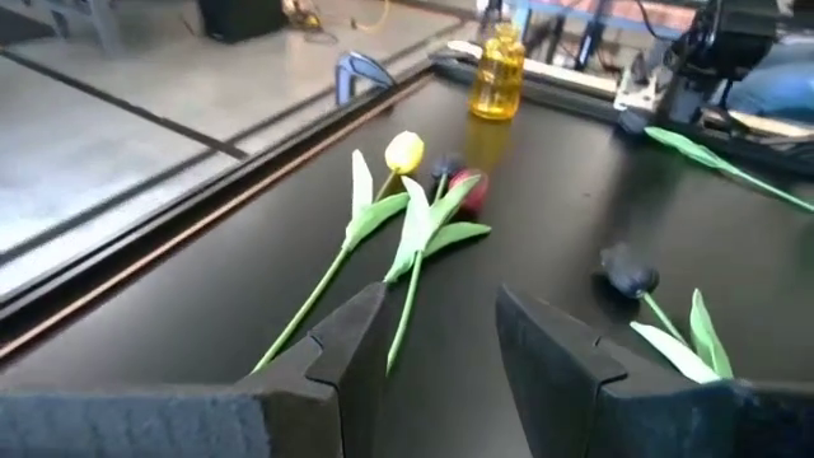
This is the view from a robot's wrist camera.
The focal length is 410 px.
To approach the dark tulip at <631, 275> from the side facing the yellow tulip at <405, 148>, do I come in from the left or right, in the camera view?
left
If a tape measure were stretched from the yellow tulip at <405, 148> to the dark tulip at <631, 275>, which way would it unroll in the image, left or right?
right
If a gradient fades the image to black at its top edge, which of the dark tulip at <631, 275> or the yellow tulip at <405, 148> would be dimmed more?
the yellow tulip
